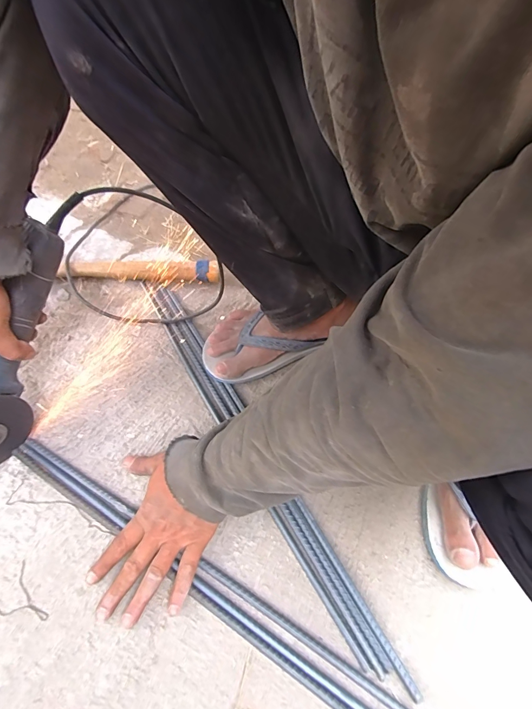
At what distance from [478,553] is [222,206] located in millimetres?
438

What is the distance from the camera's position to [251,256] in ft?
1.245

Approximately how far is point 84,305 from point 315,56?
1.724 feet

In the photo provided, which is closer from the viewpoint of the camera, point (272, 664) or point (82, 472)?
point (272, 664)

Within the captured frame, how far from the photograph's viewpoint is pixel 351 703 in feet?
1.073

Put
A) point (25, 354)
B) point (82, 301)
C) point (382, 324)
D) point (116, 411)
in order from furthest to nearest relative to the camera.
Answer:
point (82, 301) → point (116, 411) → point (25, 354) → point (382, 324)

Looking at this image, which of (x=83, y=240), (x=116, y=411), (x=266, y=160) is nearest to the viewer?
(x=266, y=160)

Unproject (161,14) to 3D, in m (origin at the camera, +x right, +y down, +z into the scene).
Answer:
(-0.063, -0.203, 0.208)

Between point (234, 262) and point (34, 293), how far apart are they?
0.792ft

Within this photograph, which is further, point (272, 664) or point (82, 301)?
point (82, 301)

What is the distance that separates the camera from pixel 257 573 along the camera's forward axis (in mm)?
385

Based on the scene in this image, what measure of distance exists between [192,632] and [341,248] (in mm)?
409

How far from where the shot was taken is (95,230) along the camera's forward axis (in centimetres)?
67.3

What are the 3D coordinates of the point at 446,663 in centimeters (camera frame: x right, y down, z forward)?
(18.1, 30.9, 35.0)

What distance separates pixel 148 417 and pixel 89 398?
0.297 feet

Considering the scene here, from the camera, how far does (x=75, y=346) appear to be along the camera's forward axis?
54.3cm

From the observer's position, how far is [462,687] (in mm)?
340

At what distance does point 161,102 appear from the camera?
0.242 metres

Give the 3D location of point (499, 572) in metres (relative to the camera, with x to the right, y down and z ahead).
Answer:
(0.259, 0.241, 0.385)

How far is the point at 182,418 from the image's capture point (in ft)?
1.587

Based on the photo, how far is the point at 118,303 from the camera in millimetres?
590

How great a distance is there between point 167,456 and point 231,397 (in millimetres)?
145

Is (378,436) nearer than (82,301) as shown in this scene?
Yes
